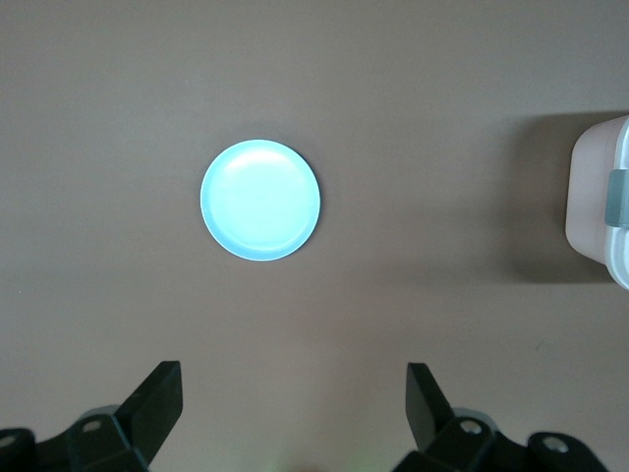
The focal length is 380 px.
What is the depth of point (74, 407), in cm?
69.0
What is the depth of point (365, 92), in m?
0.560
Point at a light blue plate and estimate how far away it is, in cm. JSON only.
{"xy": [260, 199], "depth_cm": 59.2}
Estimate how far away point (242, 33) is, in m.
0.553
